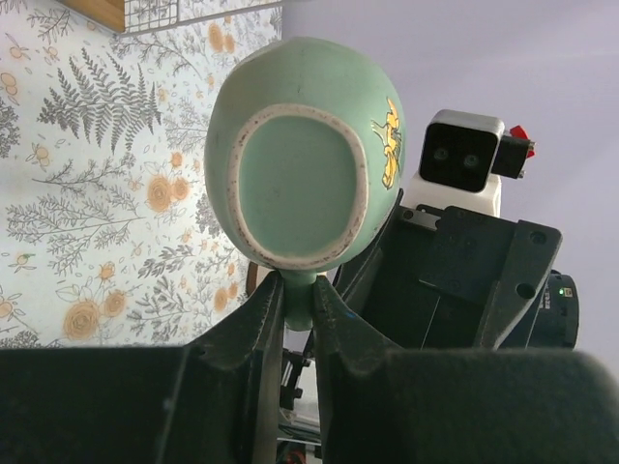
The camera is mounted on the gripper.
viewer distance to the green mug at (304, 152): 11 centimeters.
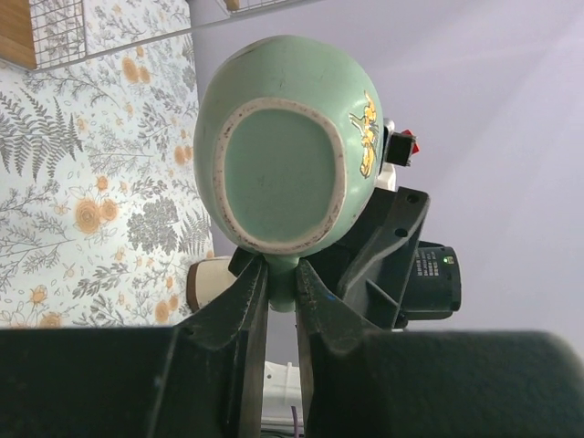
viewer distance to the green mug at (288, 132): 11 centimeters.
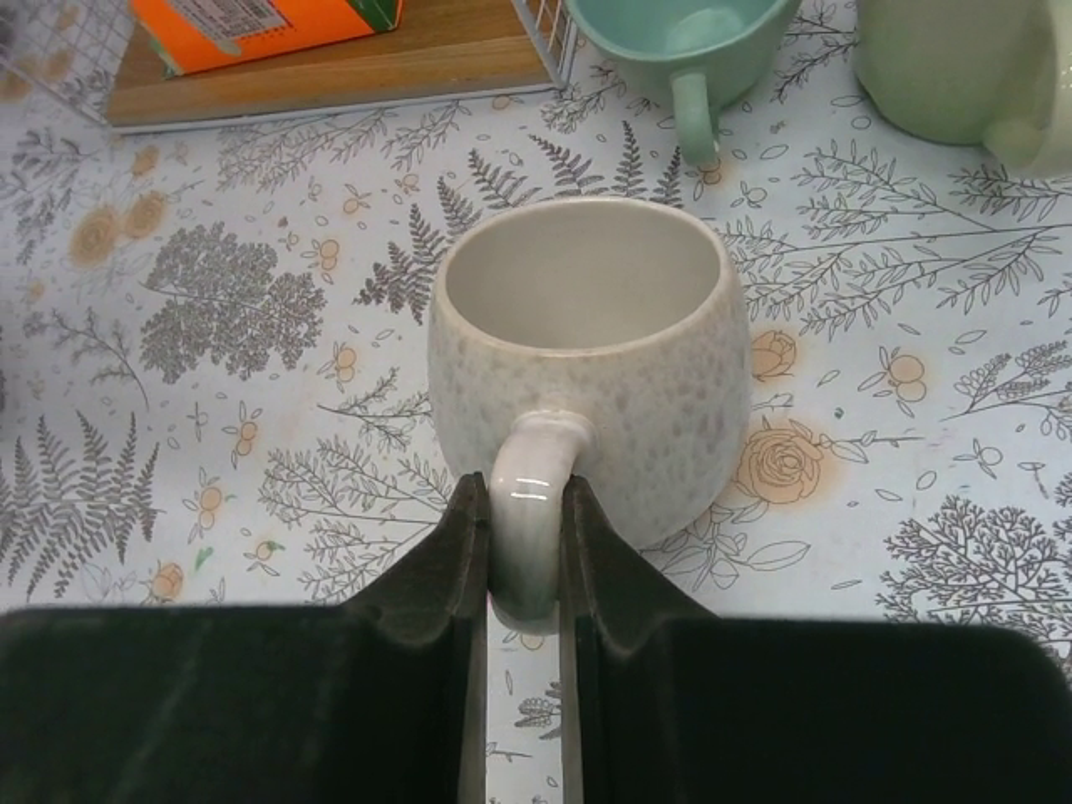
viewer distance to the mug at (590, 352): 15 centimeters.
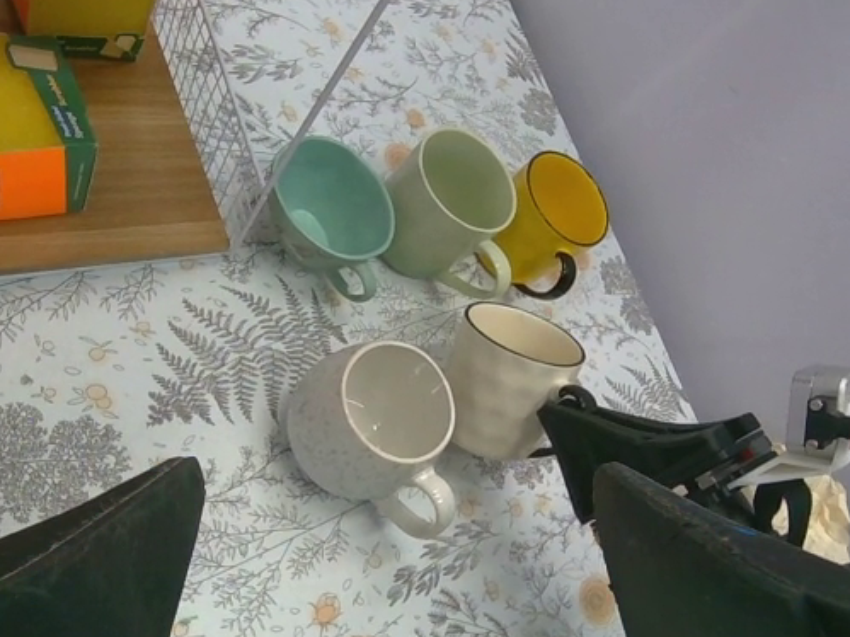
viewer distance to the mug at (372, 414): 45 centimeters.
